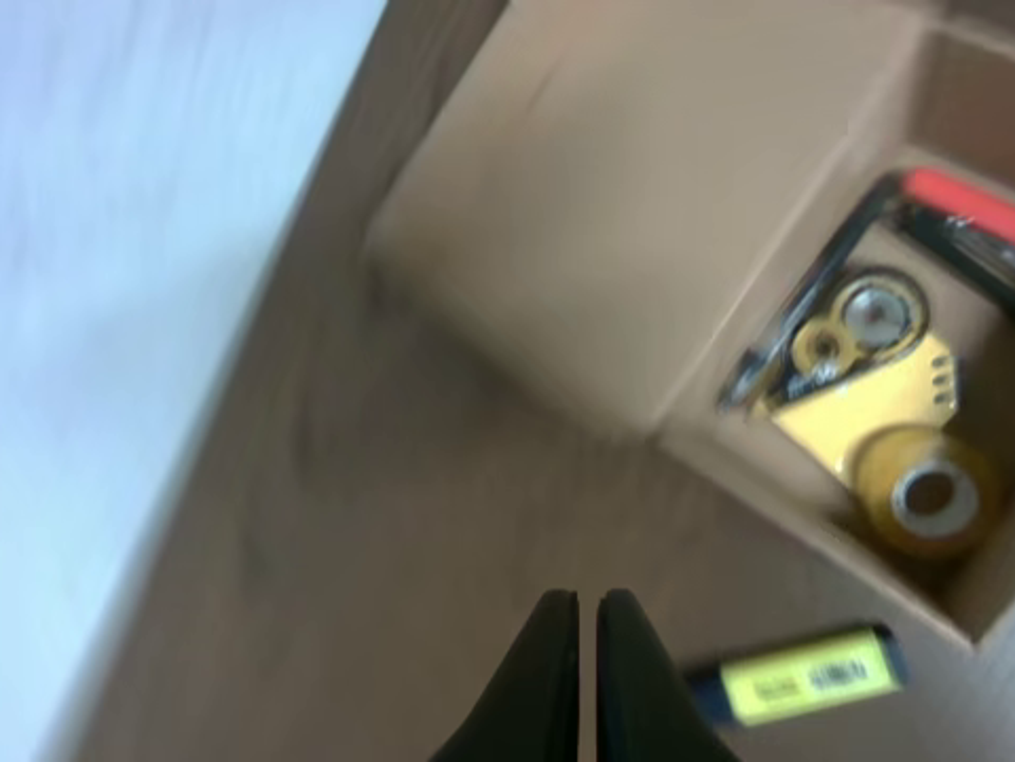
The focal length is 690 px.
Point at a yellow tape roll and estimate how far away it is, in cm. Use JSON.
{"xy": [927, 485], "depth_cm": 31.5}
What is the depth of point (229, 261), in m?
0.467
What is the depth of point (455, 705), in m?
0.398
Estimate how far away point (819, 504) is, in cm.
34.3
